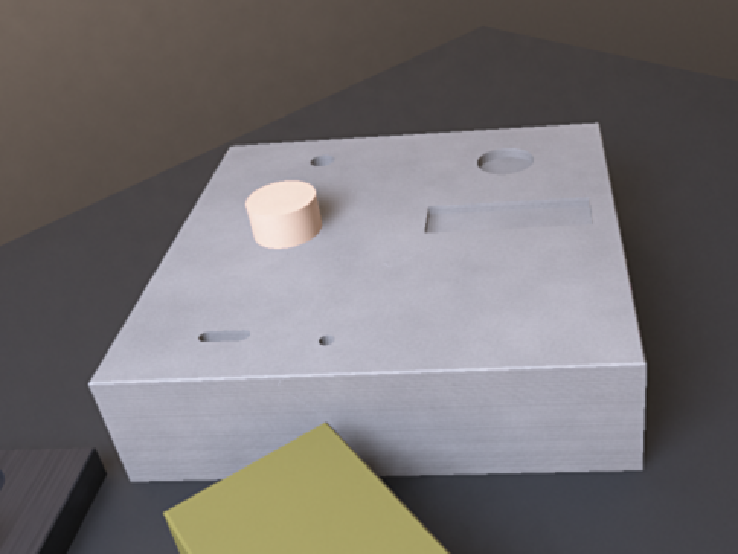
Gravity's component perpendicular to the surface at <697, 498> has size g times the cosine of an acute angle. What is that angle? about 0°
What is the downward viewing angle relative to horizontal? about 34°
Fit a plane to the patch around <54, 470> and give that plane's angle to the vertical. about 90°
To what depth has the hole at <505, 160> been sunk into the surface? about 0.4 cm
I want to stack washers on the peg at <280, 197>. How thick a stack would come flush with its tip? about 1.4 cm
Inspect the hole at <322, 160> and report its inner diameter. about 1.0 cm
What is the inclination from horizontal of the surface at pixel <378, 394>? about 90°
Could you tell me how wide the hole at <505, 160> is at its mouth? about 2.3 cm
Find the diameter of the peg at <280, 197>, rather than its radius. about 2.5 cm
